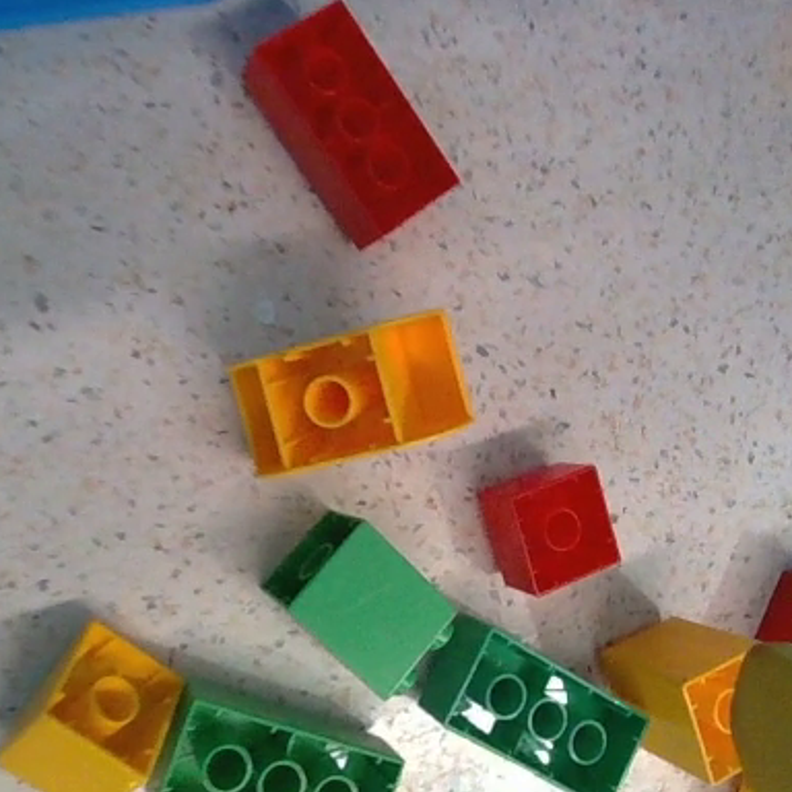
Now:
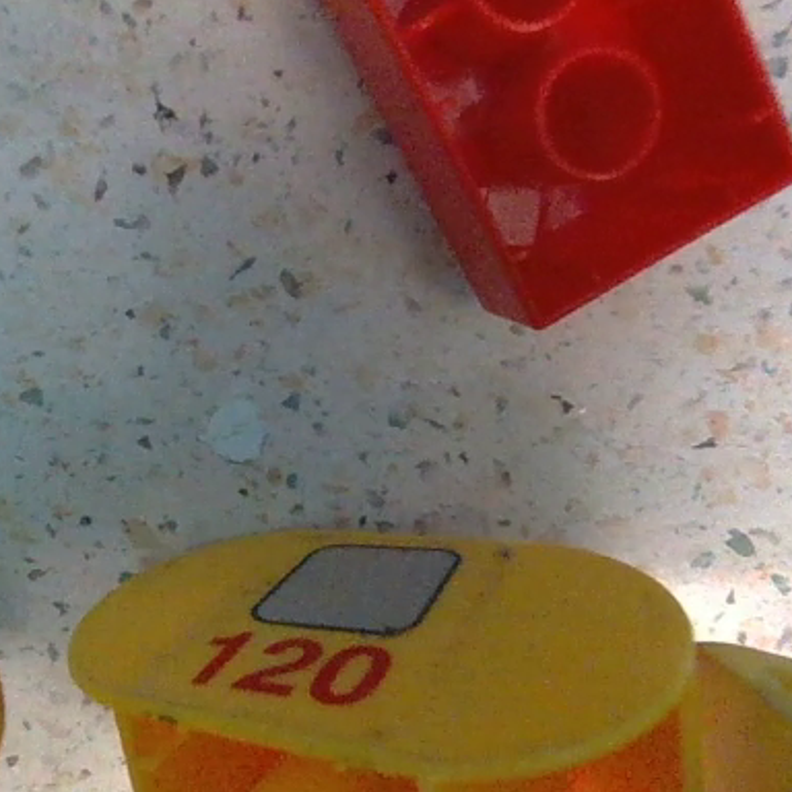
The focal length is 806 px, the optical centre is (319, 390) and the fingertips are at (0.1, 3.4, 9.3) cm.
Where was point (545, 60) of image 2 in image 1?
[367, 150]
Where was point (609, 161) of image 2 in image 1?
[396, 182]
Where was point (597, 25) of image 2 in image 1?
[384, 140]
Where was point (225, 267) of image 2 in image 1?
[253, 242]
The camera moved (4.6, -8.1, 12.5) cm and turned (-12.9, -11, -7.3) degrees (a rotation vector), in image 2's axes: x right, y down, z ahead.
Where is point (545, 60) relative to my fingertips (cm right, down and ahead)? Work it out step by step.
In image 1: (367, 150)
Lens distortion: small
With the camera's turn undone = (367, 150) rotated by (12.9, 11, 7.3) degrees = (587, -59)
Disparity in y = -59 - 60 = -119 px
Pixels from centre = -59 - 390 = -449 px
Depth = (focal length * move down - pixels from centre * move ahead) / disparity = (806 * (-8.1) - (-449) * 12.5) / (-119) = (-6528.6 - (-5612.5)) / (-119) = -916.1 / (-119) = 7.7 cm
Right of the camera = (x - centre x) * depth / focal length = (545 - 319) * 7.7 / 806 = 2.2 cm
Down from the camera = (y - centre y) * depth / focal length = (60 - 390) * 7.7 / 806 = -3.2 cm
Offset = (right, down, depth) - fingertips = (2.2, -3.2, 7.7) - (0.1, 3.4, 9.3) = (2.1, -6.6, -1.6) cm
Between the fingers? no
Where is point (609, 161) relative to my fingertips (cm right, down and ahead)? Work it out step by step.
In image 1: (396, 182)
Lens distortion: small
With the camera's turn undone = (396, 182) rotated by (12.9, 11, 7.3) degrees = (615, -17)
Disparity in y = -17 - 161 = -178 px
Pixels from centre = -17 - 390 = -407 px
Depth = (focal length * move down - pixels from centre * move ahead) / disparity = (806 * (-8.1) - (-407) * 12.5) / (-178) = (-6528.6 - (-5087.5)) / (-178) = -1441.1 / (-178) = 8.1 cm
Right of the camera = (x - centre x) * depth / focal length = (609 - 319) * 8.1 / 806 = 2.9 cm
Down from the camera = (y - centre y) * depth / focal length = (161 - 390) * 8.1 / 806 = -2.3 cm
Offset = (right, down, depth) - fingertips = (2.9, -2.3, 8.1) - (0.1, 3.4, 9.3) = (2.8, -5.7, -1.2) cm
Between the fingers? no
